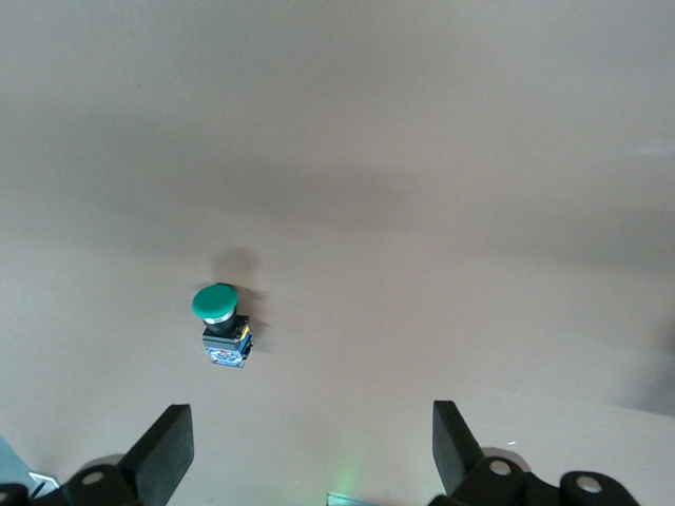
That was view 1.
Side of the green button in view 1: left.
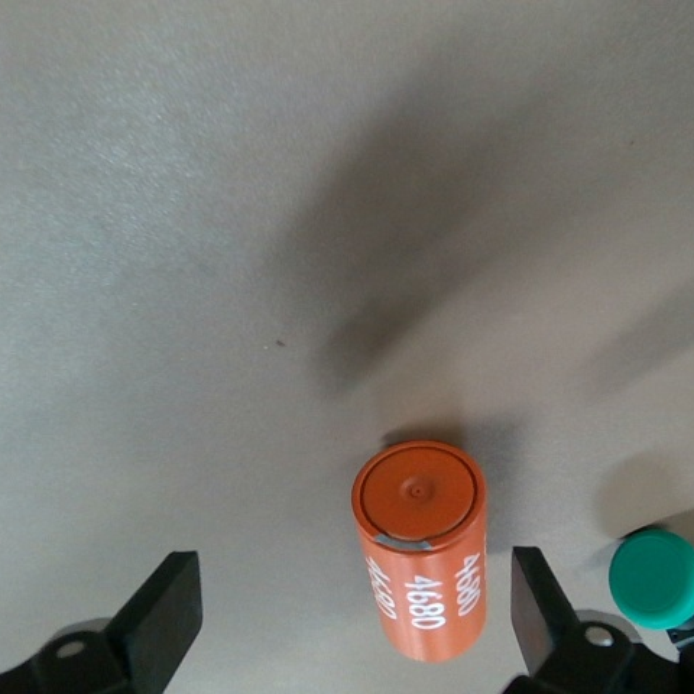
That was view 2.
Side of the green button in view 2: right.
